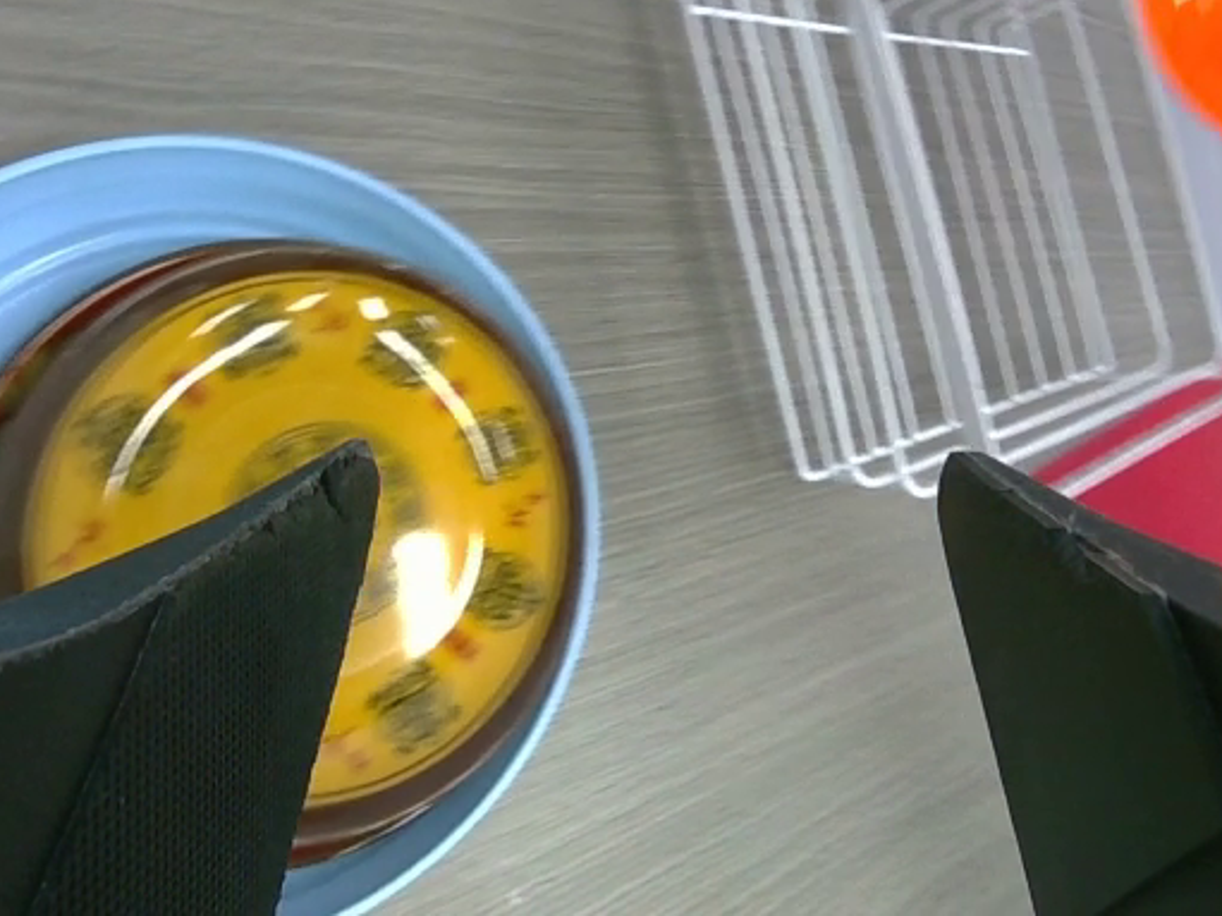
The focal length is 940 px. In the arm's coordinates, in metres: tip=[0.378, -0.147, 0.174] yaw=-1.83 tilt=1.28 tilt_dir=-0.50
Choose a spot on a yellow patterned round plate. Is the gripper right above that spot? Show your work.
Yellow patterned round plate: at (245, 364)
Going straight down, the gripper lands at: (330, 550)
Gap right in the picture ~ -0.034 m
Gap up in the picture ~ 0.044 m
Picture right, in the arm's axes = (cos(yaw), sin(yaw)) = (cos(-1.83), sin(-1.83)) = (-0.256, -0.967)
Picture up, in the arm's axes = (-sin(yaw), cos(yaw)) = (0.967, -0.256)
Move = gap right * picture right + gap up * picture up = -0.034 * (-0.256, -0.967) + 0.044 * (0.967, -0.256) = (0.051, 0.022) m
Goal = tip + move = (0.378, -0.147) + (0.051, 0.022) = (0.429, -0.125) m
Length of the move = sqrt(0.051**2 + 0.022**2) = 0.056 m
Lined up (within 0.02 m)? 0.056 >= 0.02, so no
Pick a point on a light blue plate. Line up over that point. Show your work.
Light blue plate: at (22, 240)
Going straight down, the gripper lands at: (330, 550)
Gap right in the picture ~ -0.088 m
Gap up in the picture ~ 0.065 m
Picture right, in the arm's axes = (cos(yaw), sin(yaw)) = (cos(-1.83), sin(-1.83)) = (-0.256, -0.967)
Picture up, in the arm's axes = (-sin(yaw), cos(yaw)) = (0.967, -0.256)
Move = gap right * picture right + gap up * picture up = -0.088 * (-0.256, -0.967) + 0.065 * (0.967, -0.256) = (0.085, 0.068) m
Goal = tip + move = (0.378, -0.147) + (0.085, 0.068) = (0.463, -0.079) m
Length of the move = sqrt(0.085**2 + 0.068**2) = 0.109 m
Already lined up (within 0.02 m)? 0.109 >= 0.02, so no
